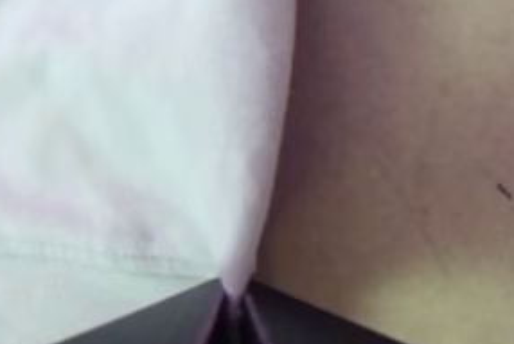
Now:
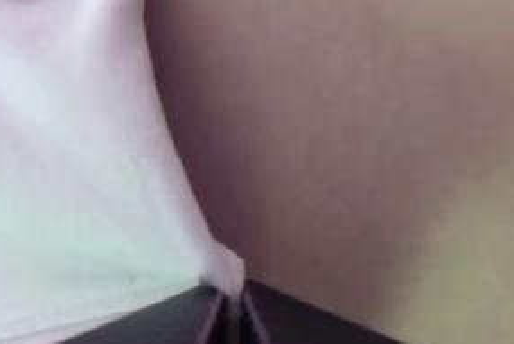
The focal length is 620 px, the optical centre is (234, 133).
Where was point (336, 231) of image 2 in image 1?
out of view
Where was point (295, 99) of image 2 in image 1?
out of view
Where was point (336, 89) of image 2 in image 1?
out of view
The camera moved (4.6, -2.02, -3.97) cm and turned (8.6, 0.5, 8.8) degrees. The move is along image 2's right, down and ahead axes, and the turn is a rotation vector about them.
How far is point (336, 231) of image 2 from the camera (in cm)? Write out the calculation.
In image 1: out of view, so can't triangulate
Estimated depth: about 13.3 cm
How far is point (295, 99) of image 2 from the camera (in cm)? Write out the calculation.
In image 1: out of view, so can't triangulate
Estimated depth: about 13.4 cm
